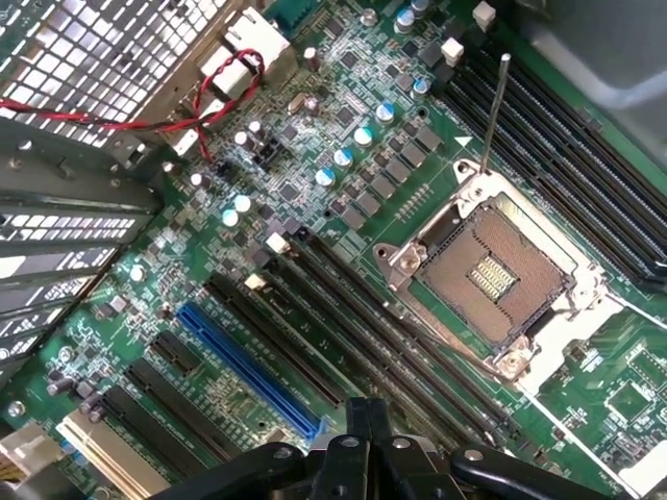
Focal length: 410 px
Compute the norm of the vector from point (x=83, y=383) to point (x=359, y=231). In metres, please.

approx. 0.164 m

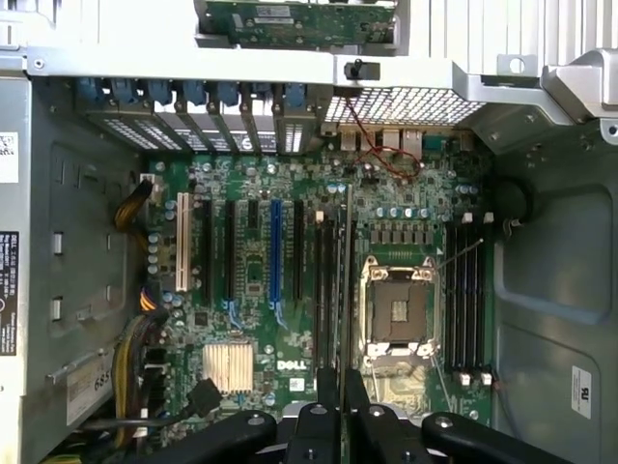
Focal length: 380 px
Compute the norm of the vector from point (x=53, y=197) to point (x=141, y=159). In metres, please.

approx. 0.135 m

